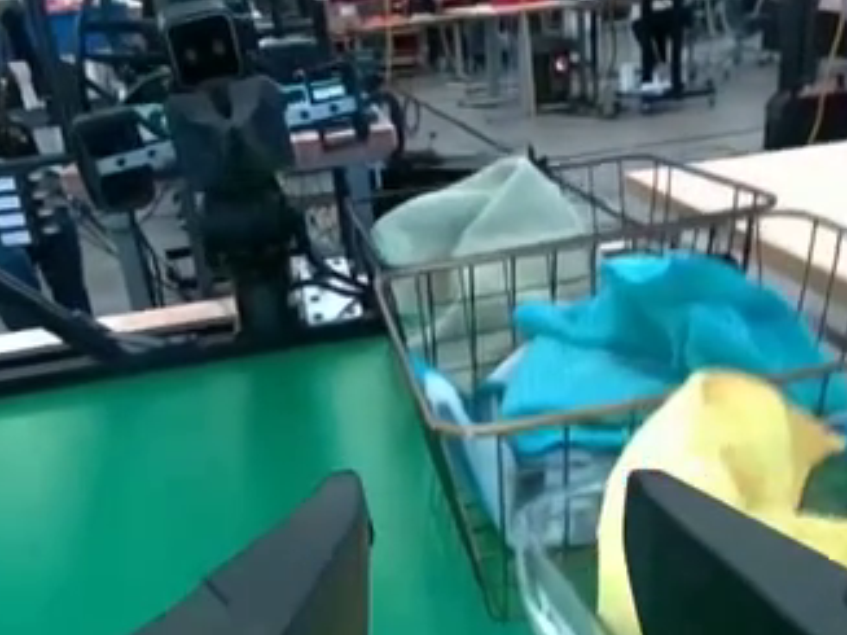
1. how far the light blue towel at (677, 317) from gripper fingers
Options: 774 mm | 364 mm
364 mm
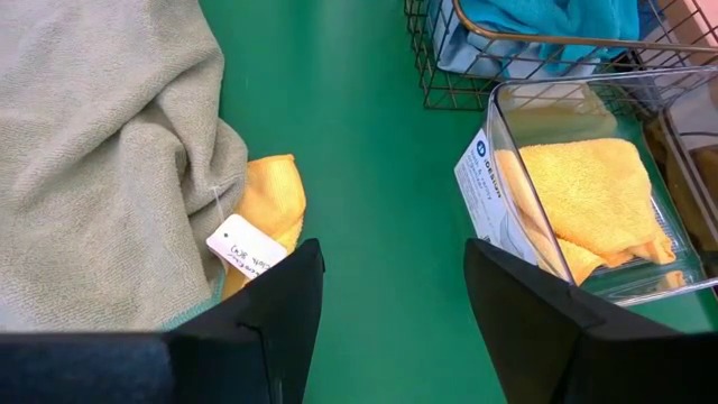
2. how far the label at (238, 241) from gripper fingers
Options: 26 mm | 158 mm | 87 mm | 48 mm
158 mm
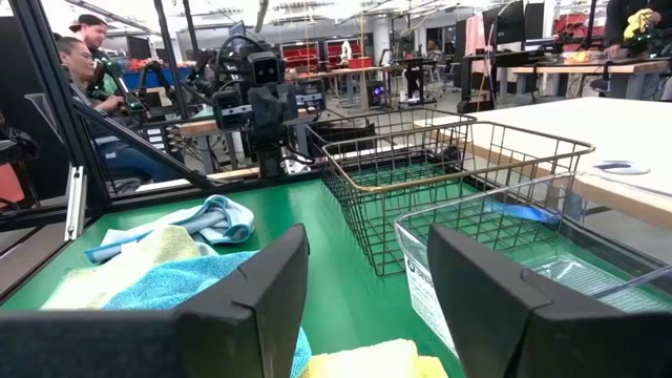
3. how far the light blue towel at (179, 278) from gripper fingers
Options: 535 mm | 305 mm | 174 mm | 99 mm
305 mm
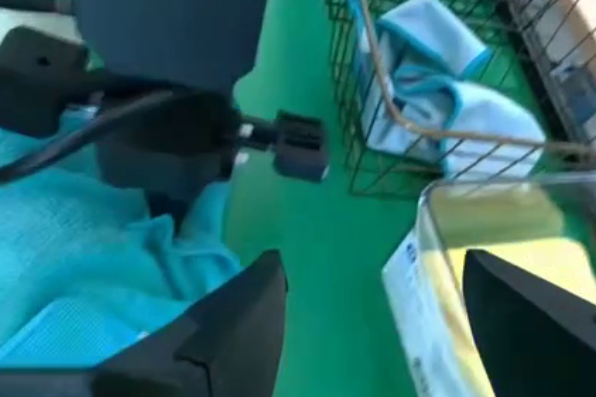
4. how far the light blue towel at (37, 273) from gripper fingers
Options: 214 mm | 308 mm
214 mm
